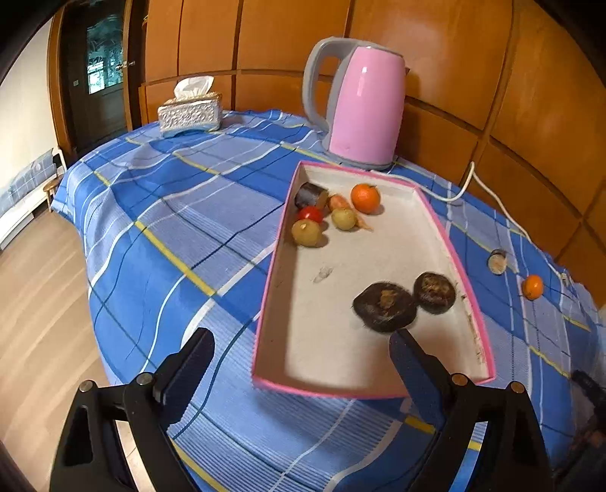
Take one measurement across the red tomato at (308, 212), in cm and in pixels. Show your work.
True size: about 2.6 cm
Endpoints: (299, 211), (323, 216)
Size in the image = sqrt((323 - 299)^2 + (216 - 211)^2) = 25 px
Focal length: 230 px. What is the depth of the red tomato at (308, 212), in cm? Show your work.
Distance = focal length * true size / size in the image = 230 * 2.6 / 25 = 23.9 cm
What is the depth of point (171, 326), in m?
0.18
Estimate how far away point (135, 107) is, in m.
1.14
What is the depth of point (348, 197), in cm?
31.3
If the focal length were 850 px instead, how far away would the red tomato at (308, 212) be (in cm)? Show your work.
Distance = focal length * true size / size in the image = 850 * 2.6 / 25 = 88.4 cm
